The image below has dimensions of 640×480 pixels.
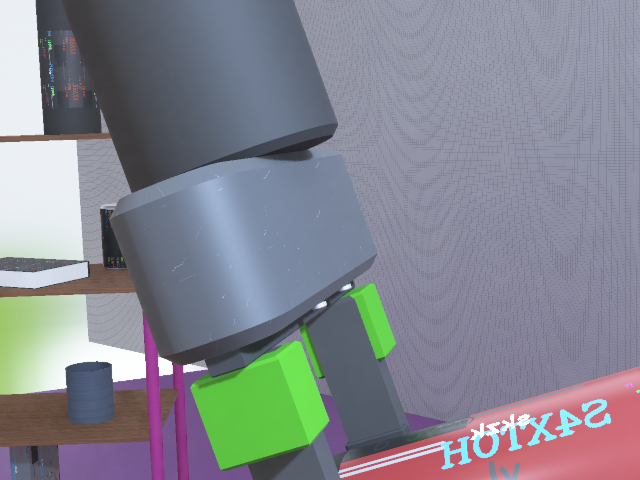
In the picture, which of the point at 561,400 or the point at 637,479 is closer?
the point at 637,479

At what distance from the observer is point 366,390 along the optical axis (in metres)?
0.387

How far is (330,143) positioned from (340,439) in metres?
1.232

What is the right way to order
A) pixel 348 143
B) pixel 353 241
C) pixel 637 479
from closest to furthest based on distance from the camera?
pixel 637 479, pixel 353 241, pixel 348 143

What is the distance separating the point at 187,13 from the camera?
0.309 meters

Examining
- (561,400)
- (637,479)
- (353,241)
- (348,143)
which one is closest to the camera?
(637,479)

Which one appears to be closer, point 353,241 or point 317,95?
point 317,95

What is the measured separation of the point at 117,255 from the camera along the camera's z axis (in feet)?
5.735

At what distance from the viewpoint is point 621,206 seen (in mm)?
3414

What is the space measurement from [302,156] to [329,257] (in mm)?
39

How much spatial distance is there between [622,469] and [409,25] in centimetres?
377.2

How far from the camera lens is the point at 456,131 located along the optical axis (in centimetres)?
385.0

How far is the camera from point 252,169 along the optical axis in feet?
0.969

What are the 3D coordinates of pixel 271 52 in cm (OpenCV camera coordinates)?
(-1.5, -5.8, 31.8)

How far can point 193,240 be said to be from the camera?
0.901ft

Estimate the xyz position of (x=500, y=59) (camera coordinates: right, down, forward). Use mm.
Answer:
(642, -642, 3682)

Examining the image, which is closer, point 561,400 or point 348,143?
point 561,400

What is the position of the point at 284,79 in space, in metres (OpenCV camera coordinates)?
(-0.011, -0.049, 0.319)

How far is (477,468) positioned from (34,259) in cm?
151.1

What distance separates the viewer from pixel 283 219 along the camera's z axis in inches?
12.06

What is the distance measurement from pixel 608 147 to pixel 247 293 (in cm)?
331.1

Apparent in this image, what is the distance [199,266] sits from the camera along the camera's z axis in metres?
0.275

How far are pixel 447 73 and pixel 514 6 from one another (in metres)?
0.367
